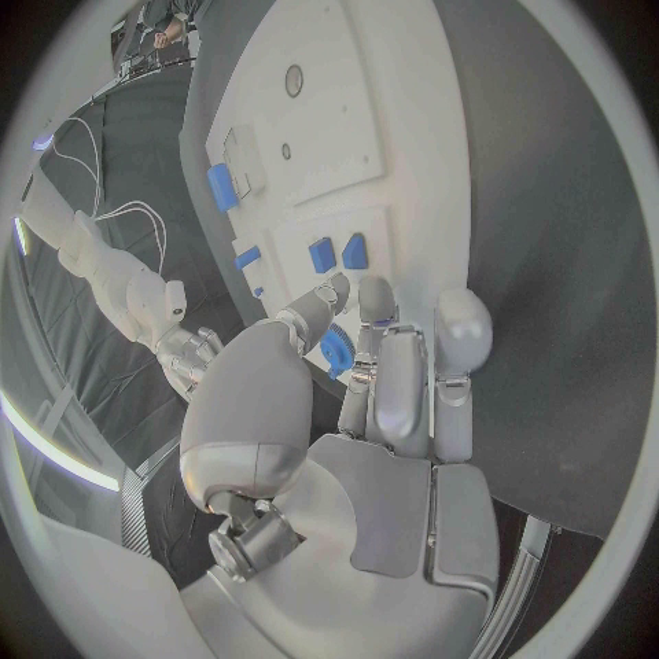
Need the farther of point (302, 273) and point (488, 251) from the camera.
Point (302, 273).
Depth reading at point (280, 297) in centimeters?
28.9 cm.
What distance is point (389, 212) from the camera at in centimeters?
11.5 cm.
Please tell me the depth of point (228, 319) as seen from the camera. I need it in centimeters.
121.7 cm.
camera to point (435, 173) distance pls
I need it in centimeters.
8.3 cm.
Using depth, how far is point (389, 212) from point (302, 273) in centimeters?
13.0 cm.
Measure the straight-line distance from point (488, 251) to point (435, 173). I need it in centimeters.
4.7 cm.
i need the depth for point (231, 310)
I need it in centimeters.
120.2 cm.
